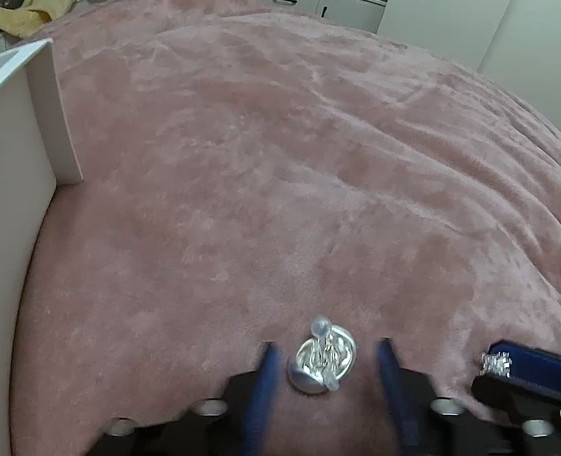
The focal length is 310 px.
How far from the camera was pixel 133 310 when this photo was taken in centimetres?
12.5

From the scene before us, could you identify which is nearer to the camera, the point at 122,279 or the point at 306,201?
the point at 122,279

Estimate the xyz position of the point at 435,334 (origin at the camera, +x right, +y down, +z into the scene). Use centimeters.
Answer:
(7.5, 5.1, 13.1)

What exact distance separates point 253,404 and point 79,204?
154 mm

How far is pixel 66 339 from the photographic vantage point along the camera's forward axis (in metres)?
0.110

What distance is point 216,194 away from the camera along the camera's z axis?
6.85 inches

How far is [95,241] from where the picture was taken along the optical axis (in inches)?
5.66

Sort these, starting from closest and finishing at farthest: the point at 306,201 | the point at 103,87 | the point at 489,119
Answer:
the point at 306,201 < the point at 103,87 < the point at 489,119

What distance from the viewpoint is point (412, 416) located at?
0.066m

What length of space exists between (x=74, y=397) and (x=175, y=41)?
15.10 inches

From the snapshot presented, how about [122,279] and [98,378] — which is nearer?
[98,378]

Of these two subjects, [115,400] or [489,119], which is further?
[489,119]

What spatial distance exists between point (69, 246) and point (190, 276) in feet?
0.243

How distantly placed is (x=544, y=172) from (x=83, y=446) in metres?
0.426

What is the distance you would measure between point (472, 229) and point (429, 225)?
0.037 m

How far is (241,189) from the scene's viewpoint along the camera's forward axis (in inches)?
7.04

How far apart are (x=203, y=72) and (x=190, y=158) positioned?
0.470 ft

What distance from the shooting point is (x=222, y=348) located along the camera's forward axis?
0.396 ft

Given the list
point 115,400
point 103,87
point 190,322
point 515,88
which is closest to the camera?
point 115,400

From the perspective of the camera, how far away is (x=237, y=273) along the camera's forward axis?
0.472 ft

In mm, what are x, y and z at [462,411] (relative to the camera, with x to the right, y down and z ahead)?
(47, 48, 61)

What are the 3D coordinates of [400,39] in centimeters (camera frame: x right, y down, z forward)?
(38.8, -68.6, 90.1)

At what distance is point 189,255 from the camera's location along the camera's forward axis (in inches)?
5.78
